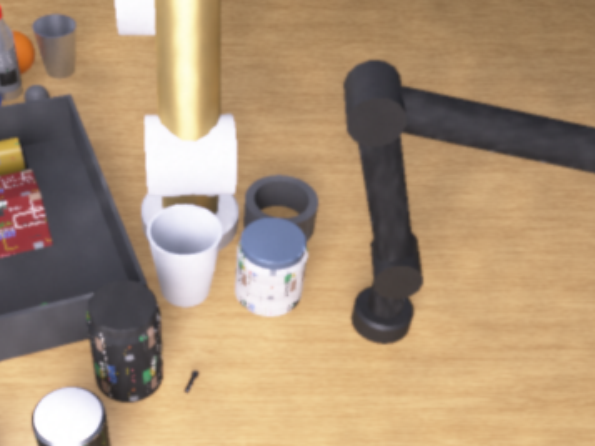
### Depth reading at the jar at x=125, y=340? Answer in millimeters.
860 millimetres.

### What distance separates the cup at x=57, y=44 from the jar at x=125, y=340? Answer in millimeters.
659 millimetres.

### i need the depth for the cup at x=57, y=44
Answer in millimeters.
1337 millimetres.

### Compute the depth of pixel x=394, y=411 in camera coordinates. Answer in millimeters.
970 millimetres.

### I'd like to know which is nearer the camera: pixel x=154, y=333 or pixel x=54, y=208.
Pixel x=154, y=333.

### From the camera, how far is pixel x=314, y=228? Answer in millimeters.
1174 millimetres.

### Estimate depth: pixel x=327, y=210. Answer in millimeters.
1215 millimetres.

